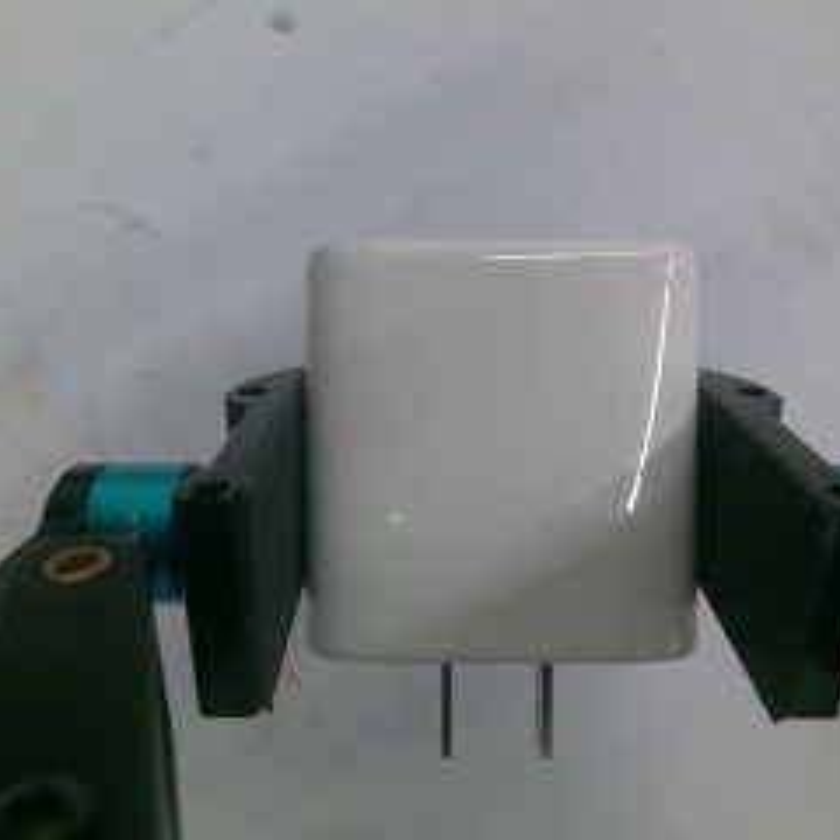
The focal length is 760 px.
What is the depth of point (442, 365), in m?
0.093
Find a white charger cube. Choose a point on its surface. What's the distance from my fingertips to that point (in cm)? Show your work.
Where the fingertips would meet: at (492, 470), depth ≈ 11.4 cm
White charger cube: at (502, 351), depth ≈ 9.3 cm
Forward = object depth - fingertip depth = 9.3 - 11.4 = -2.1 cm
Right of the fingertips ≈ 0.0 cm
Down from the fingertips ≈ -1.6 cm
Straight-line distance = sqrt(forward^2 + right^2 + down^2) = sqrt((-2.1)^2 + 0.0^2 + (-1.6)^2) = 2.6 cm
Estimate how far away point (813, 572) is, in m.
0.073
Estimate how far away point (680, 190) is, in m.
0.171
